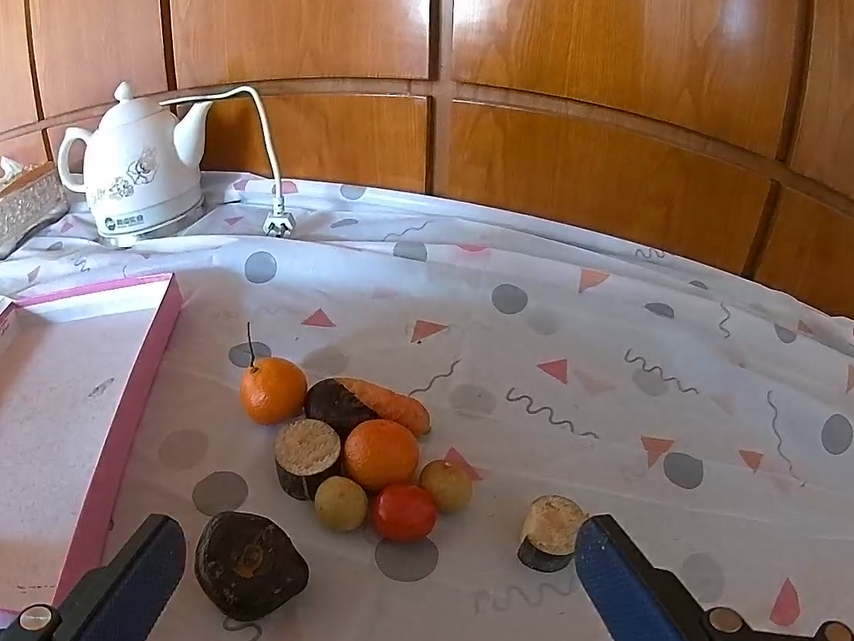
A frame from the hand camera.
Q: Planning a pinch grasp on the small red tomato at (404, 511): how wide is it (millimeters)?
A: 31 mm
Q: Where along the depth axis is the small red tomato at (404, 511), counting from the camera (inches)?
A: 8.5 in
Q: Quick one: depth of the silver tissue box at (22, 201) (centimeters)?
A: 54.0 cm
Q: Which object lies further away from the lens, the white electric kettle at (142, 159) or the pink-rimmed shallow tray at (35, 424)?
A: The white electric kettle
